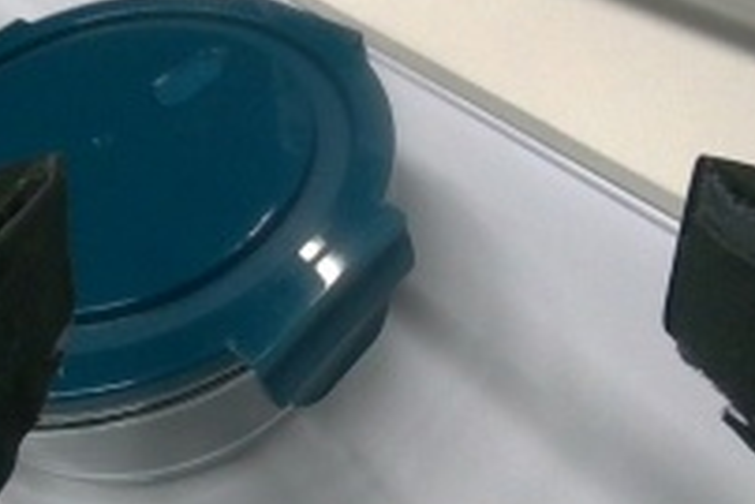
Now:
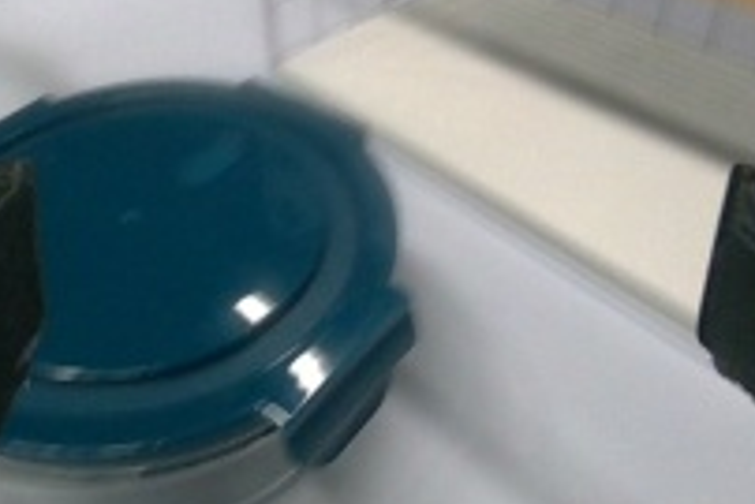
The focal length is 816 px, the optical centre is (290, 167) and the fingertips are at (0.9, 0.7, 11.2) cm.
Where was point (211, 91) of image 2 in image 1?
[192, 5]
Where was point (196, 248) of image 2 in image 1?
[172, 170]
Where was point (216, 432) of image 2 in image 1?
[187, 372]
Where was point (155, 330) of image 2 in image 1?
[125, 261]
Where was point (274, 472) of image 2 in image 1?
[262, 411]
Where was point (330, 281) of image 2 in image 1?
[319, 198]
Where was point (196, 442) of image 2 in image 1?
[167, 382]
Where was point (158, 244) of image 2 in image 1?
[132, 168]
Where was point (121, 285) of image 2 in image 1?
[91, 214]
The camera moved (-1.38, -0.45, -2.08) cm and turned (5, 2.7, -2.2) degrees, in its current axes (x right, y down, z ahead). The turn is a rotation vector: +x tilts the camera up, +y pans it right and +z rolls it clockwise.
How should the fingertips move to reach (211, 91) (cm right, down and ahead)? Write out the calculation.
Match in image 1: (192, 5)
Lens distortion: small
With the camera's turn undone = (192, 5) rotated by (-5, -2.7, 2.2) degrees = (159, 73)
Disparity in x = 159 − 211 = -52 px
Pixels from centre = 159 − 290 = -131 px
Depth = (focal length × move right − pixels from centre × move ahead) ÷ disparity = (816 × (-1.38) − (-131) × (-2.08)) ÷ (-52) = (-1126.08 − 272.48) ÷ (-52) = -1398.56 ÷ (-52) = 26.9 cm
Right of the camera = (x − centre x) × depth ÷ focal length = (211 − 290) × 26.9 ÷ 816 = -2.6 cm
Down from the camera = (y − centre y) × depth ÷ focal length = (91 − 167) × 26.9 ÷ 816 = -2.5 cm
From the fingertips = (right, down, depth) − fingertips = (-2.6, -2.5, 26.9) − (0.9, 0.7, 11.2) = (-3.5, -3.2, 15.7) cm
Between the fingers? no
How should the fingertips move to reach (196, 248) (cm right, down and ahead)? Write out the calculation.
Match in image 1: (172, 170)
Lens distortion: small
With the camera's turn undone = (172, 170) rotated by (-5, -2.7, 2.2) degrees = (130, 236)
Disparity in x = 130 − 196 = -66 px
Pixels from centre = 130 − 290 = -160 px
Depth = (focal length × move right − pixels from centre × move ahead) ÷ disparity = (816 × (-1.38) − (-160) × (-2.08)) ÷ (-66) = (-1126.08 − 332.8) ÷ (-66) = -1458.88 ÷ (-66) = 22.1 cm
Right of the camera = (x − centre x) × depth ÷ focal length = (196 − 290) × 22.1 ÷ 816 = -2.5 cm
Down from the camera = (y − centre y) × depth ÷ focal length = (248 − 167) × 22.1 ÷ 816 = 2.2 cm
From the fingertips = (right, down, depth) − fingertips = (-2.5, 2.2, 22.1) − (0.9, 0.7, 11.2) = (-3.4, 1.5, 10.9) cm
Between the fingers? no
